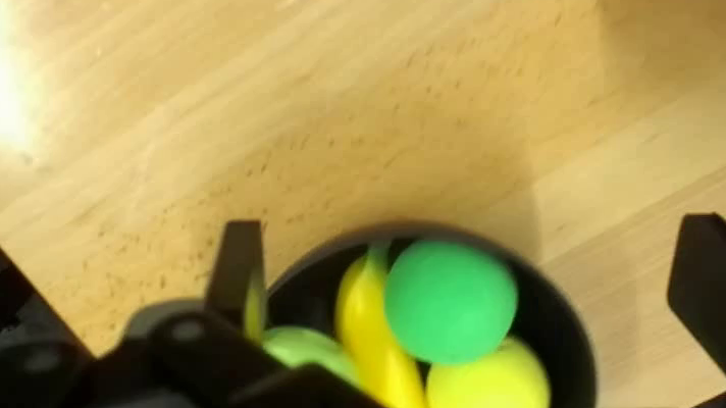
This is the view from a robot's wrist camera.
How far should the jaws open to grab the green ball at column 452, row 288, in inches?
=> I'd estimate 2.2 in.
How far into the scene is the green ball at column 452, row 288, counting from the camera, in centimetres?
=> I'd say 31.3 cm.
